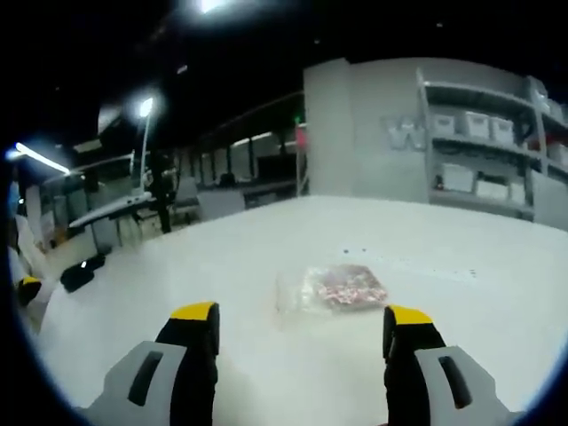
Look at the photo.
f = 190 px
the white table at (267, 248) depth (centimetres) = 36.4
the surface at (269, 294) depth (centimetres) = 22.5
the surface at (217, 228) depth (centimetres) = 51.5
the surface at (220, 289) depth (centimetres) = 23.1
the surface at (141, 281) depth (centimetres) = 22.7
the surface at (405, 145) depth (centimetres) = 206.4
